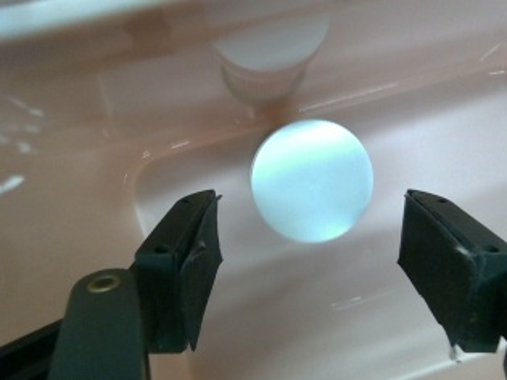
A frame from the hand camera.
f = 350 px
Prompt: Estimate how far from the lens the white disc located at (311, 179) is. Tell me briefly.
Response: The white disc located at (311, 179) has a depth from the camera of 11.1 centimetres.

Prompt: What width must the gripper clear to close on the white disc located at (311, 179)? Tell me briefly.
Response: The white disc located at (311, 179) has a width of 3.9 centimetres.

